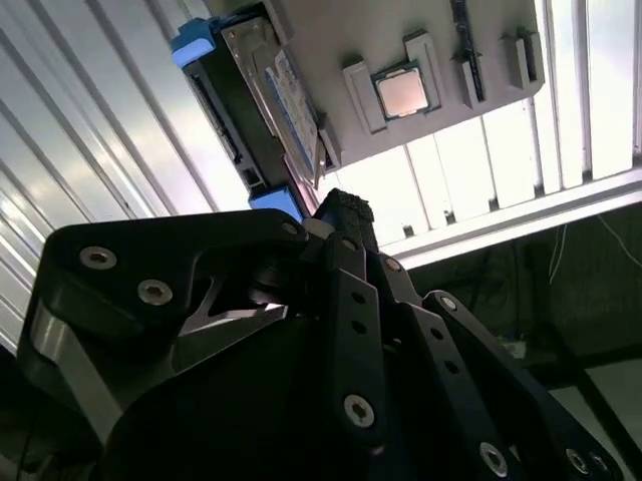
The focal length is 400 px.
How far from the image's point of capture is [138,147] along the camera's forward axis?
343 millimetres

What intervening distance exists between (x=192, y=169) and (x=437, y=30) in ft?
0.745

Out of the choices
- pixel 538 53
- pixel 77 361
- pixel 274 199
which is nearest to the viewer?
pixel 77 361

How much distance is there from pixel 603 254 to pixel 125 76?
1523mm

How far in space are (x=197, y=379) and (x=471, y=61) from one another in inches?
11.02

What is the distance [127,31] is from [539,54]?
29.5cm

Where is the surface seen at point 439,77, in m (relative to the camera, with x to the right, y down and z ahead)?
(0.088, -0.118, 0.290)

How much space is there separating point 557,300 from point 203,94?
1.590 meters

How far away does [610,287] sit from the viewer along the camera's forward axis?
4.606 feet

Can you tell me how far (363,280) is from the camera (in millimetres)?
109

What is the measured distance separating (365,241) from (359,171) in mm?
222

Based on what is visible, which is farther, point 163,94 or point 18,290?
point 18,290

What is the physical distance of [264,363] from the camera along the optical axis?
74 mm

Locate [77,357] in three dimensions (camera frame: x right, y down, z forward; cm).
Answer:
(-4.3, 2.1, 7.0)

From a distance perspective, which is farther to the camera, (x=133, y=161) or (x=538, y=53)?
(x=133, y=161)

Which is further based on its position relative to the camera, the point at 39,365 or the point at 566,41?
the point at 566,41

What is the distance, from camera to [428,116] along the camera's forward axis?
12.22 inches

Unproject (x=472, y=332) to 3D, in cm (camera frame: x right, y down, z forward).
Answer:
(4.2, 2.6, 10.8)

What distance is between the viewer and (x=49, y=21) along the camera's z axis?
0.956 feet

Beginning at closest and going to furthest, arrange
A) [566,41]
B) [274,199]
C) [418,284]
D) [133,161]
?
[274,199], [566,41], [133,161], [418,284]

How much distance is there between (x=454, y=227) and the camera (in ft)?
1.231

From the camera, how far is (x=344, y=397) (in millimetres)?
65

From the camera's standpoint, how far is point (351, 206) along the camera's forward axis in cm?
15.3
